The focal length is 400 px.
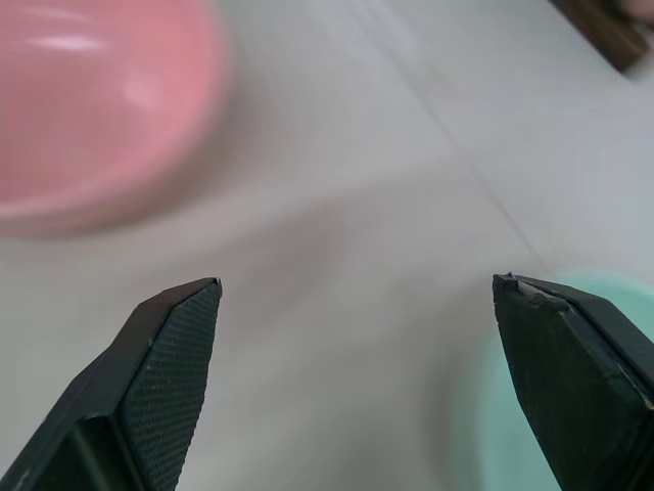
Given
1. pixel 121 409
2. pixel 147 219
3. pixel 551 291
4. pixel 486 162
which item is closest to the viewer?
pixel 121 409

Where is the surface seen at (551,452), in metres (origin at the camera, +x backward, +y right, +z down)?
(-0.075, 0.043, 0.039)

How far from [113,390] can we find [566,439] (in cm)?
7.5

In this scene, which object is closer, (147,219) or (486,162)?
(147,219)

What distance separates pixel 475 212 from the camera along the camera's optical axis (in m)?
0.236

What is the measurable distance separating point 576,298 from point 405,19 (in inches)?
10.69

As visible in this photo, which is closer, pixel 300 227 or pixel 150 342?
pixel 150 342

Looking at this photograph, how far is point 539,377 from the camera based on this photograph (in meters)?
0.078

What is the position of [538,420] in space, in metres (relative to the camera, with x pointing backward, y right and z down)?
(-0.079, 0.043, 0.035)

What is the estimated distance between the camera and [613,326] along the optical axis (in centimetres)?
6.7

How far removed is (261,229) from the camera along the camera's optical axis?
18.8 centimetres

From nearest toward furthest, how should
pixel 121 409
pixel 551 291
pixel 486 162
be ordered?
pixel 121 409 < pixel 551 291 < pixel 486 162

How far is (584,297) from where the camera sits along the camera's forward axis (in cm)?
7.6

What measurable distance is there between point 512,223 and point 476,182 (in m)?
0.032

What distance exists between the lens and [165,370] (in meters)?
0.069

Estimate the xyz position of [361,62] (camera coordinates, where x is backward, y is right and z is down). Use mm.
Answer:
(-255, 25, -116)

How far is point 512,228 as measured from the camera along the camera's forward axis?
0.240 meters

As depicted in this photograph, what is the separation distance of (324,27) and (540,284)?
0.230m

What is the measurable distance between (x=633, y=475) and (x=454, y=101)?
0.820ft

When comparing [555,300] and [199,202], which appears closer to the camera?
[555,300]

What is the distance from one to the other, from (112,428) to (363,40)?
0.883 ft

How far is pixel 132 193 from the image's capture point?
173 millimetres

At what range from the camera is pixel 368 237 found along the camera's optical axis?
20.6 centimetres
